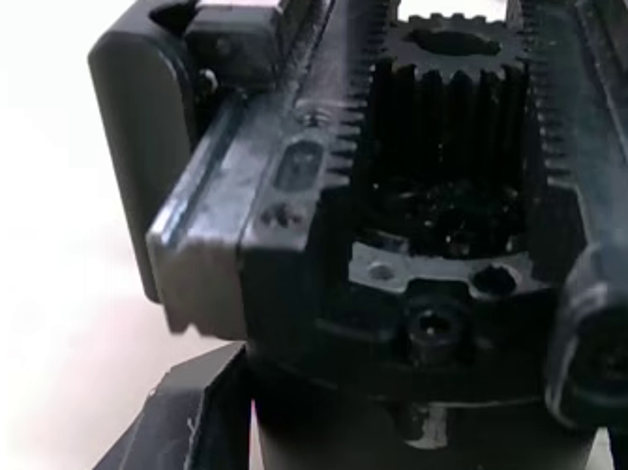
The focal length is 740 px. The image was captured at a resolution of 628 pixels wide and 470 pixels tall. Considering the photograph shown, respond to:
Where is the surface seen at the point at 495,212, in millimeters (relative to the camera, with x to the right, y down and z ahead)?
(18, -2, 74)

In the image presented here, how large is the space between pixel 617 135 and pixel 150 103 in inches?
1.52

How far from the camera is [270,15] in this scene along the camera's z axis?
0.065 m

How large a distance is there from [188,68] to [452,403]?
36 millimetres

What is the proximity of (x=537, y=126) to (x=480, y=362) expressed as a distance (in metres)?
0.020

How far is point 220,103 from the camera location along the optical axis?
67 mm

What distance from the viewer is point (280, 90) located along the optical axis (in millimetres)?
67

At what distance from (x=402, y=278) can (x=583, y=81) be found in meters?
0.025

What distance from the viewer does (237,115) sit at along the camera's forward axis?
0.064 meters

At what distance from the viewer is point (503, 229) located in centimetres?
7.3

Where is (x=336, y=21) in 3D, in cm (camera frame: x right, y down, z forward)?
(0.2, -2.1, 7.7)

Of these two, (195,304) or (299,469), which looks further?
(299,469)

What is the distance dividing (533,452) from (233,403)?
0.108 feet

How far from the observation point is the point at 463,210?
0.244ft

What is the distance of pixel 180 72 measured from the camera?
0.064m

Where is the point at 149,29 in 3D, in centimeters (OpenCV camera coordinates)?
(-1.3, -1.7, 6.4)

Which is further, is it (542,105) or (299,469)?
(299,469)

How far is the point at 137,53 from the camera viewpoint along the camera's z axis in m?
0.063

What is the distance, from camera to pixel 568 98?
0.064 meters

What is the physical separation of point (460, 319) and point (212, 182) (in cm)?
2.2
